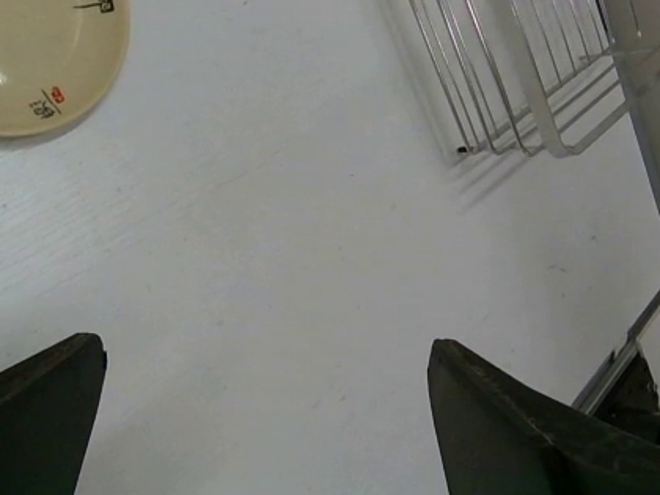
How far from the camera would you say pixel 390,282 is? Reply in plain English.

The estimated depth of pixel 390,282 from the camera is 505 mm.

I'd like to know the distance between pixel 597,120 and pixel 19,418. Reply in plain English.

The segment joining pixel 597,120 and pixel 19,418 has a length of 720 mm.

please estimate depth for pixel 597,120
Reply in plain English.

Seen from the camera, pixel 597,120 lies at a depth of 709 mm.

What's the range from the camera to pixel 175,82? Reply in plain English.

The distance between the lens and pixel 175,82 is 396 mm.

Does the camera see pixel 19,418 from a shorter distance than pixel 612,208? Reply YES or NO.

YES

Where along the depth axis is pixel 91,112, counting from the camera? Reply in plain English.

Pixel 91,112 lies at roughly 362 mm from the camera.

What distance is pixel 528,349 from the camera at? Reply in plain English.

The distance between the lens and pixel 528,349 is 616 mm.

